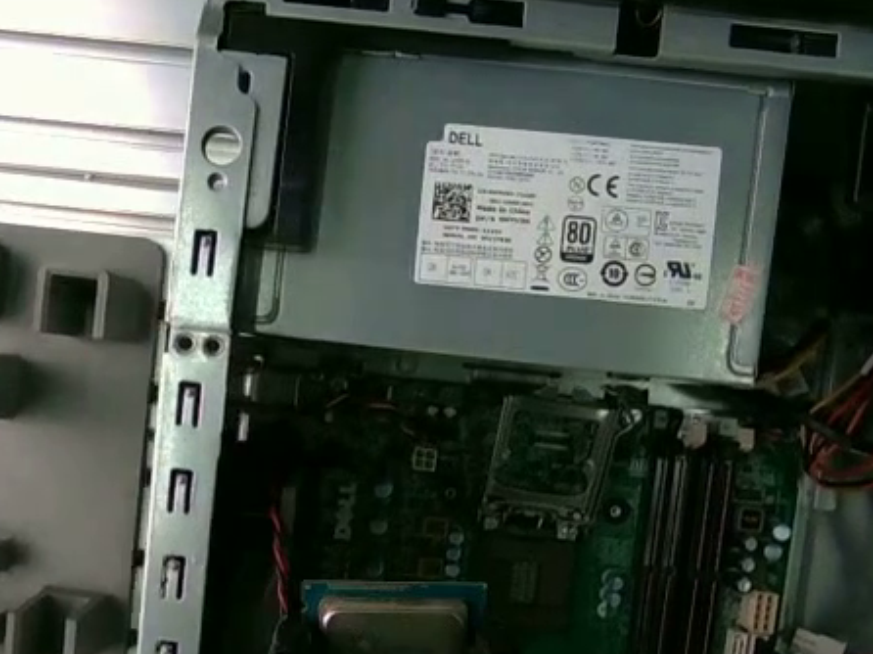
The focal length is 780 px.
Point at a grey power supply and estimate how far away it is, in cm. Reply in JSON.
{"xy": [533, 212], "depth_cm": 20.5}
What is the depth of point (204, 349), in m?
0.193
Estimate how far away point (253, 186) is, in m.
0.193
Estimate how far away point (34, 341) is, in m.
0.363
